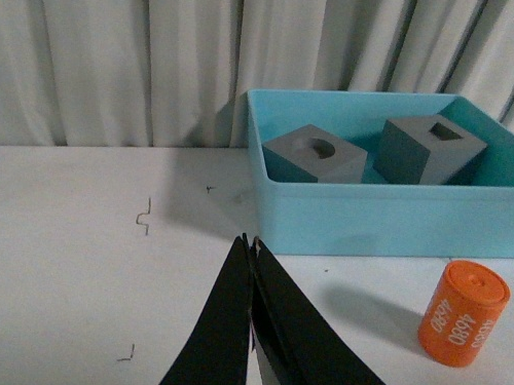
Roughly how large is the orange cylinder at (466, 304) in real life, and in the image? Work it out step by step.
True size ≈ 9.2 cm
Endpoints: (438, 361), (485, 267)
Apparent size = √((485 - 438)² + (361 - 267)²) = 105 px
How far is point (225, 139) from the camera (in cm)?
64.5
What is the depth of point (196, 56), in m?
0.560
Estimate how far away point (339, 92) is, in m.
0.590
